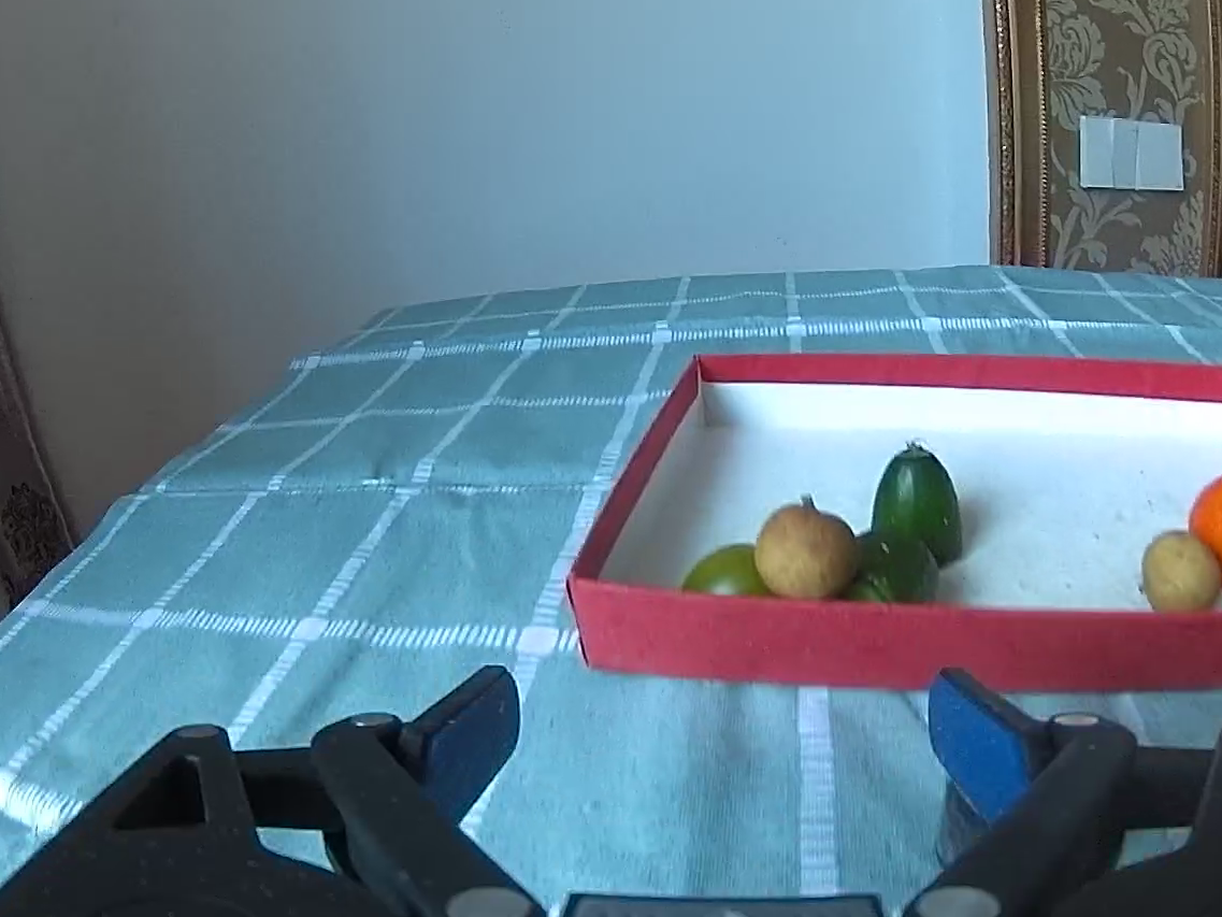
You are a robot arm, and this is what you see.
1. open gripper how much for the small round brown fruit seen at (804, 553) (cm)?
2.7
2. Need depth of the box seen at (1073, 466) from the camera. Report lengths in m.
0.321
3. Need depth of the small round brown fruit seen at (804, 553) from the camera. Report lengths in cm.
20.3
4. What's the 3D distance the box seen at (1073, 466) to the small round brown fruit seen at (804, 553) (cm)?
17.7
